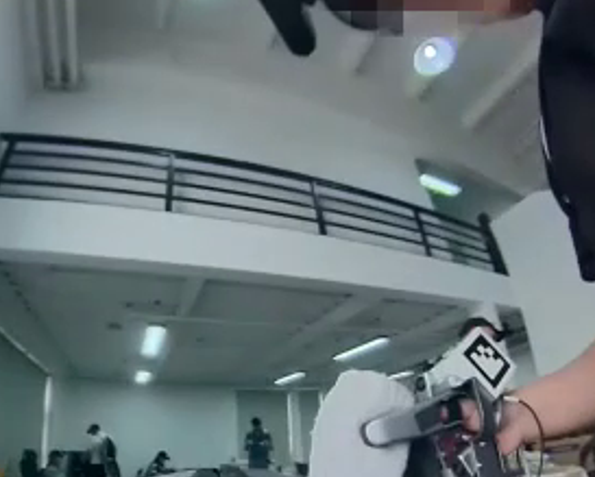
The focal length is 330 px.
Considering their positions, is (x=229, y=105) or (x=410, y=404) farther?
(x=229, y=105)

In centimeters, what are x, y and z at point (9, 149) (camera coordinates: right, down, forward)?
(-250.1, -95.5, 229.8)

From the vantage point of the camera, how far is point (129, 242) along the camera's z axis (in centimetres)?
221.6

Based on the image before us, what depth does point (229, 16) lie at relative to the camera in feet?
13.518

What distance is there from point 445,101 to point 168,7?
15.746 ft

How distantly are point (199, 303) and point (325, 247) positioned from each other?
1.549 m

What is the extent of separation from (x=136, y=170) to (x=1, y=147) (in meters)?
1.337

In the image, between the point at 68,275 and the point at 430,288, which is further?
the point at 430,288

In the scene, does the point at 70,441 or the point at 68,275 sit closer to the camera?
the point at 68,275

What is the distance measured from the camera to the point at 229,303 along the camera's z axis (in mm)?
3610

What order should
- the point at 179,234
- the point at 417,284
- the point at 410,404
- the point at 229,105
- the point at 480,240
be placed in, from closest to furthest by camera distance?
the point at 410,404, the point at 179,234, the point at 417,284, the point at 229,105, the point at 480,240

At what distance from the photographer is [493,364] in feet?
1.120

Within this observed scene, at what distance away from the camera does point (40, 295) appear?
284.7 cm

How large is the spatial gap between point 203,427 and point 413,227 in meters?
5.229

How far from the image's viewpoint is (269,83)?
4.478 m

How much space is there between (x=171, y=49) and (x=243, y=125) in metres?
1.567

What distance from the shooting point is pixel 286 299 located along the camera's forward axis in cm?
371.7

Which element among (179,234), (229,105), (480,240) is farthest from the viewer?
(480,240)

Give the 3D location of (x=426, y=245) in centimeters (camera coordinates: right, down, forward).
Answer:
(160.5, 5.1, 421.5)

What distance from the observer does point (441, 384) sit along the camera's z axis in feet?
1.157

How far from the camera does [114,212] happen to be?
2263 mm

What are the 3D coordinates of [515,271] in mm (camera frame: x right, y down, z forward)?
(3127, 350, 4555)

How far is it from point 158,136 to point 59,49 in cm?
145.6
